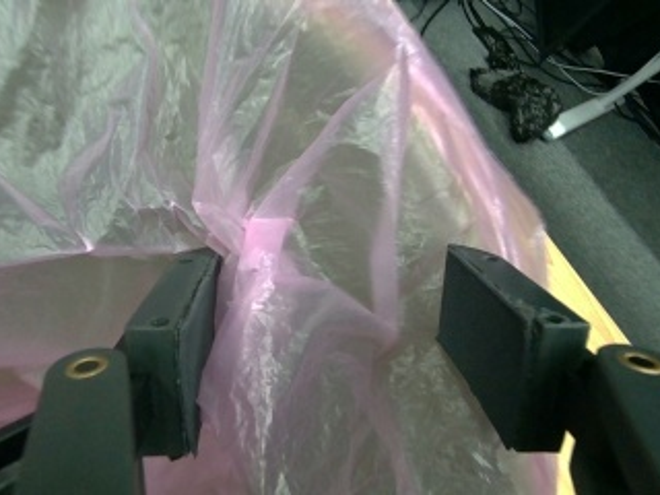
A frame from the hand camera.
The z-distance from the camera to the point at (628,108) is 1.78 metres.
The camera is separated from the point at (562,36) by 1.51 metres.
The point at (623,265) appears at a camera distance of 1.48 metres.
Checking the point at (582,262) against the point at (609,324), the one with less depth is the point at (609,324).
